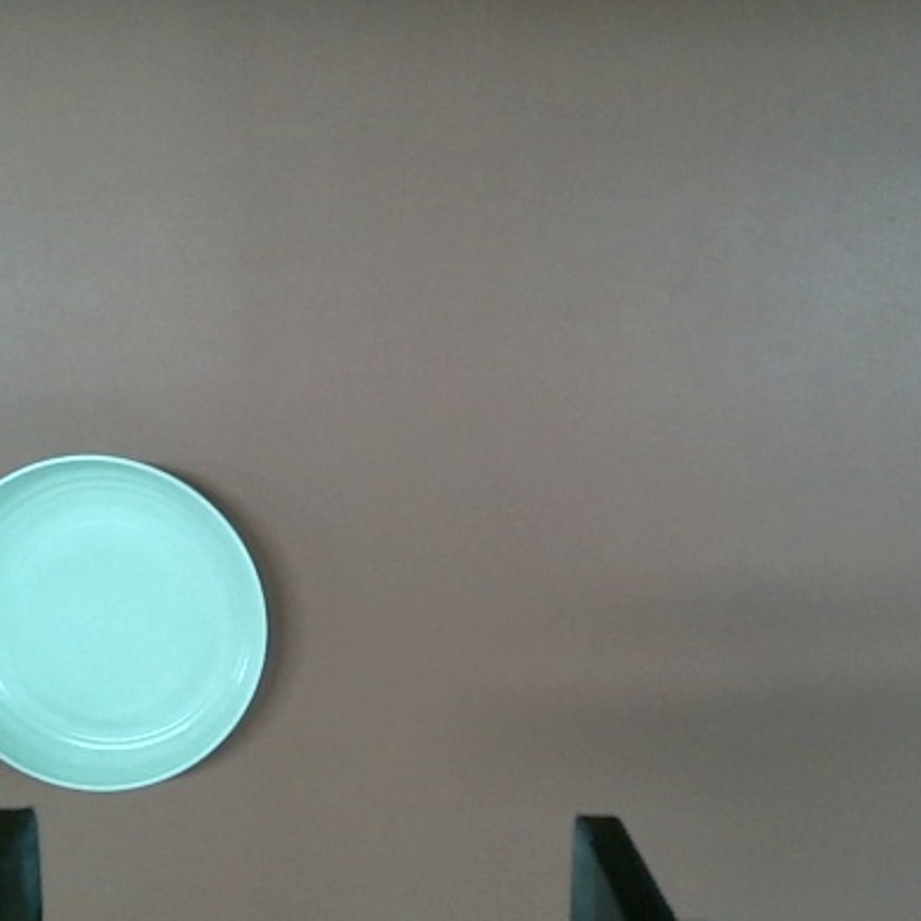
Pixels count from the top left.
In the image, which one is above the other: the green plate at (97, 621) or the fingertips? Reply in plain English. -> In the image, the green plate at (97, 621) is above the fingertips.
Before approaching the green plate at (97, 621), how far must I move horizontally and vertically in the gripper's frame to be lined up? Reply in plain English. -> Move 15.2 cm left and 5.5 cm down.
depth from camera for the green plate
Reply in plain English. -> Approximately 54.6 cm.
